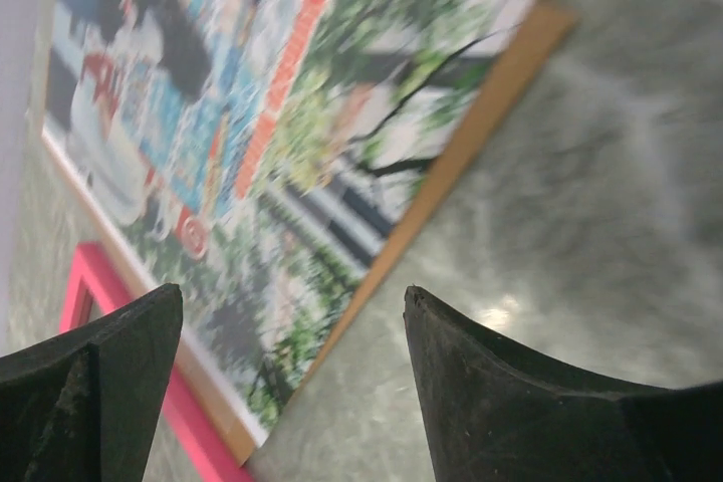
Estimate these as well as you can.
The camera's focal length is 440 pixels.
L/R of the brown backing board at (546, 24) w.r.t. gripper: right
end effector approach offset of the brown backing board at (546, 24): 63 mm
